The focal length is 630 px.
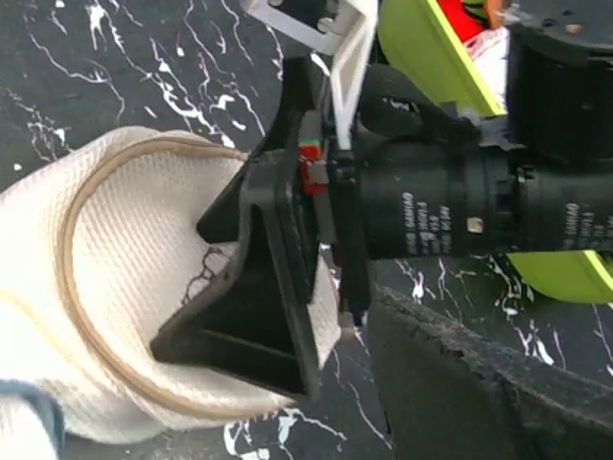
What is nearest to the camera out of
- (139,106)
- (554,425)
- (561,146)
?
(554,425)

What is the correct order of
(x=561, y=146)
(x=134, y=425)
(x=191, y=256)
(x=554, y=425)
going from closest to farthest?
(x=554, y=425) < (x=561, y=146) < (x=134, y=425) < (x=191, y=256)

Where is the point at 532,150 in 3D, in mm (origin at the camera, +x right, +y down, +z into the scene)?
(75, -27, 233)

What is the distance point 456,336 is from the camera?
114 mm

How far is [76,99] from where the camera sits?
384 mm

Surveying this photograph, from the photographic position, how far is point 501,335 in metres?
0.549

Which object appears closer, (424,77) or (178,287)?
(178,287)

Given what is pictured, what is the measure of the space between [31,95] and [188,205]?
0.130 meters

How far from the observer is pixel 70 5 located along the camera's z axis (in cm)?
40.3

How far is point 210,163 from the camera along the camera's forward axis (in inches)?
13.90

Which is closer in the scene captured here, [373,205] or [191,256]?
[373,205]

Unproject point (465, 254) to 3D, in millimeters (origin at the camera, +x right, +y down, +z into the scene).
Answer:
(61, 9, 265)

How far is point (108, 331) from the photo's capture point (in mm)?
279

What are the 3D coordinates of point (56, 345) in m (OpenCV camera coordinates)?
(-0.111, 0.052, 0.266)

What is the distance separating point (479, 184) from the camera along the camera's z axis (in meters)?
0.249

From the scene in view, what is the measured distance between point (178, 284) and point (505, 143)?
0.535ft

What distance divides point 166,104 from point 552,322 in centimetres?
38.4

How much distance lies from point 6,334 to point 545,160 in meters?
0.223

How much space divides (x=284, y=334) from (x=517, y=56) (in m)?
0.127

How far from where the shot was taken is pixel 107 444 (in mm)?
333

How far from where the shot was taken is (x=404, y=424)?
0.423 ft

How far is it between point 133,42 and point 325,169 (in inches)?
10.09
